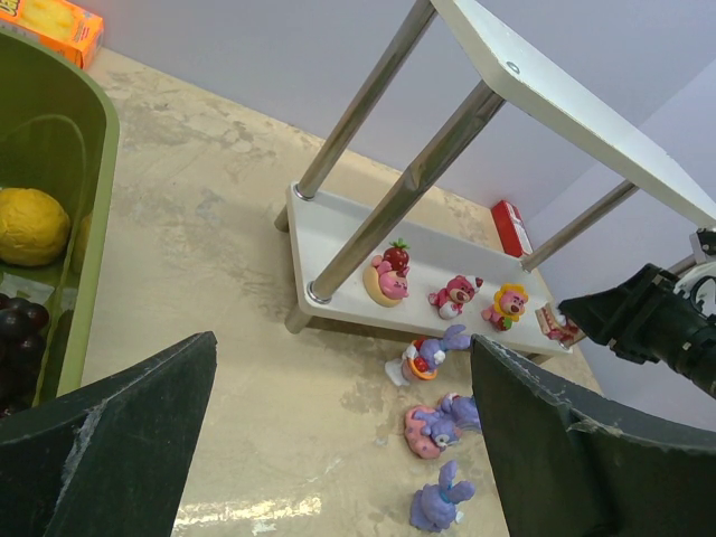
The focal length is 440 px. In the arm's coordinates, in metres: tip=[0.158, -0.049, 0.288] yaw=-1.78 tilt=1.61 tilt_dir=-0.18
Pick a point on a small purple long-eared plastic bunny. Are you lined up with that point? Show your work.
Small purple long-eared plastic bunny: at (433, 511)
Going straight down, the gripper lands at: (150, 532)
Error right in the picture: about 0.244 m
Error up in the picture: about 0.041 m
Picture right, in the arm's axes = (cos(yaw), sin(yaw)) = (cos(-1.78), sin(-1.78)) = (-0.208, -0.978)
Picture up, in the arm's axes = (-sin(yaw), cos(yaw)) = (0.978, -0.208)
Move = error right * picture right + error up * picture up = 0.244 * (-0.208, -0.978) + 0.041 * (0.978, -0.208) = (-0.011, -0.247) m
Target = tip + move = (0.158, -0.049) + (-0.011, -0.247) = (0.147, -0.296) m
Length of the move = sqrt((-0.011)^2 + (-0.247)^2) = 0.247 m
Lined up (within 0.02 m)? 0.247 >= 0.02, so no
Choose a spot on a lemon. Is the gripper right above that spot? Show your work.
Lemon: at (34, 220)
Going straight down, the gripper lands at: (150, 532)
Error right in the picture: about -0.162 m
Error up in the picture: about 0.173 m
Picture right, in the arm's axes = (cos(yaw), sin(yaw)) = (cos(-1.78), sin(-1.78)) = (-0.208, -0.978)
Picture up, in the arm's axes = (-sin(yaw), cos(yaw)) = (0.978, -0.208)
Move = error right * picture right + error up * picture up = -0.162 * (-0.208, -0.978) + 0.173 * (0.978, -0.208) = (0.203, 0.122) m
Target = tip + move = (0.158, -0.049) + (0.203, 0.122) = (0.361, 0.073) m
Length of the move = sqrt(0.203^2 + 0.122^2) = 0.237 m
Lined up (within 0.02 m)? 0.237 >= 0.02, so no
